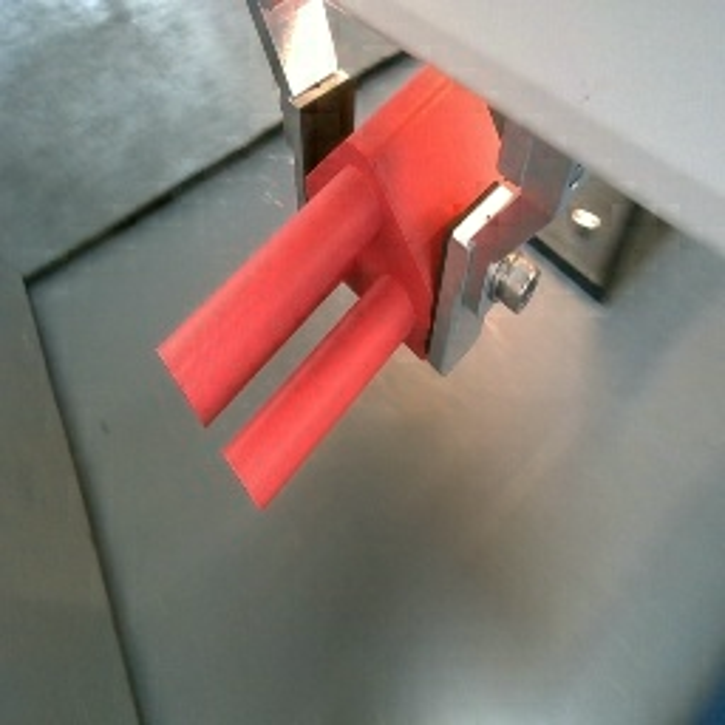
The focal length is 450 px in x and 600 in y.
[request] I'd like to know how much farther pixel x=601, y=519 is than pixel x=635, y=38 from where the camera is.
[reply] Approximately 126 millimeters
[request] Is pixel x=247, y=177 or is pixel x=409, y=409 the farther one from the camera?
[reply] Pixel x=247, y=177
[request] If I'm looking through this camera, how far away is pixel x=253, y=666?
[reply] Approximately 165 millimeters
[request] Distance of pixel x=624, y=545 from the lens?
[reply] Approximately 175 millimeters
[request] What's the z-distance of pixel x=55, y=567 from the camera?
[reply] Approximately 168 millimeters
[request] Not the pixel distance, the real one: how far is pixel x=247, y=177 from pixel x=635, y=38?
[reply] Approximately 286 millimeters
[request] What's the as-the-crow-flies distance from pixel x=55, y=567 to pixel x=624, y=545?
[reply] Approximately 223 millimeters
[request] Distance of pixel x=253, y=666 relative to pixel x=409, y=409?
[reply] Approximately 105 millimeters
